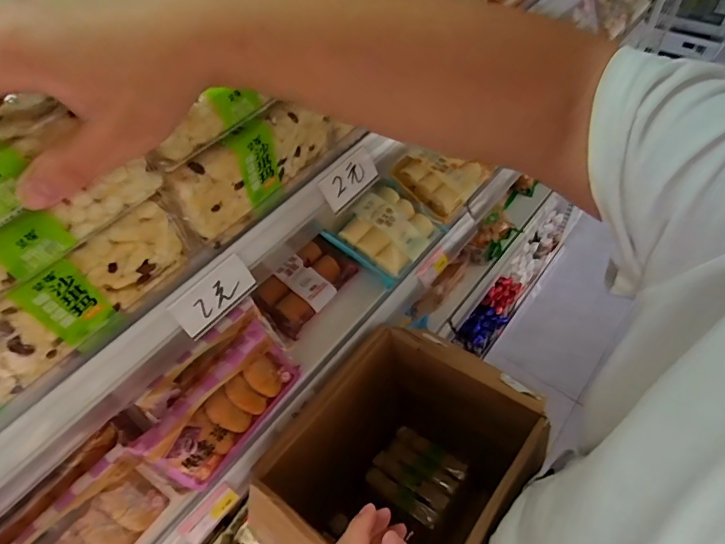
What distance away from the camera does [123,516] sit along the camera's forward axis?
484mm

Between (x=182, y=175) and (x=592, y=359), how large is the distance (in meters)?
1.949

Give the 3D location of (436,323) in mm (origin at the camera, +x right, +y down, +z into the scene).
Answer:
(190, 132, 1129)

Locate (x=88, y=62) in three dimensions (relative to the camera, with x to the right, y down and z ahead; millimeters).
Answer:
(-132, -101, 217)

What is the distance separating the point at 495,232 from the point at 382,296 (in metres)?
0.629

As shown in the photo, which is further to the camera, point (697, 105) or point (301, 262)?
point (301, 262)

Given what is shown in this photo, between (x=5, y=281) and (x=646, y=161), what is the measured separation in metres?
0.360

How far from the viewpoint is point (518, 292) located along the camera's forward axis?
1508 mm

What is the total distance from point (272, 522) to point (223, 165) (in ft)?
1.307

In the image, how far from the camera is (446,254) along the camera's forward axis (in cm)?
74.9

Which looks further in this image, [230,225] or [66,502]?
[66,502]

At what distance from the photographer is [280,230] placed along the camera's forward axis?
1.374ft

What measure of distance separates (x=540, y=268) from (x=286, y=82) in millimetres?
1501

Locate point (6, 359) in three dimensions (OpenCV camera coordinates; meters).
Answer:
(-0.212, 0.052, 0.270)

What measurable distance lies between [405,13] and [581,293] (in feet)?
5.742

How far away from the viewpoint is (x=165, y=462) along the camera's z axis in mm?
494

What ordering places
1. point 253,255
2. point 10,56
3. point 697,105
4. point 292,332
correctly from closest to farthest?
point 10,56 < point 697,105 < point 253,255 < point 292,332

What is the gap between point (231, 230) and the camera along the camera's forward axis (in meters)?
0.366

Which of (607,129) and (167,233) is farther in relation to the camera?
(167,233)

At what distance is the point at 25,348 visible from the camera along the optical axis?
0.276 meters

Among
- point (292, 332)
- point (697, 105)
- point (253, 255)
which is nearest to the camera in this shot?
point (697, 105)

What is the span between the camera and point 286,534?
1.599 feet

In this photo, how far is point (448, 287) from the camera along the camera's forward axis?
112.5 centimetres
